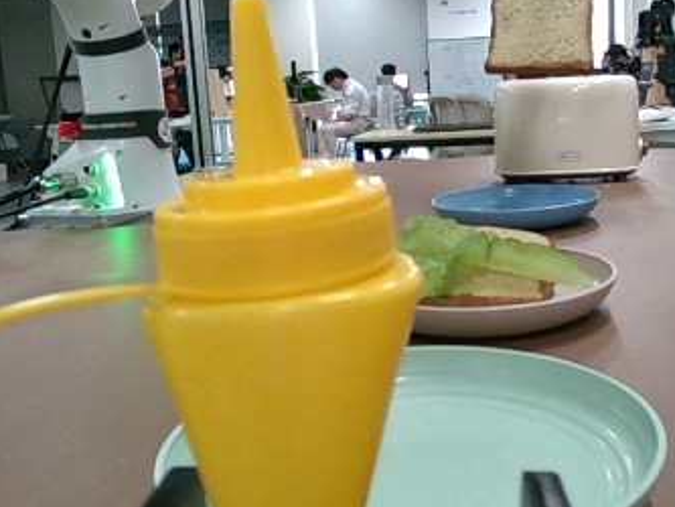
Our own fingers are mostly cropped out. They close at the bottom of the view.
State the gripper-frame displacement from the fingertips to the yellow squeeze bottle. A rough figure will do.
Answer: 1 cm to the left, 5 cm up, 5 cm back
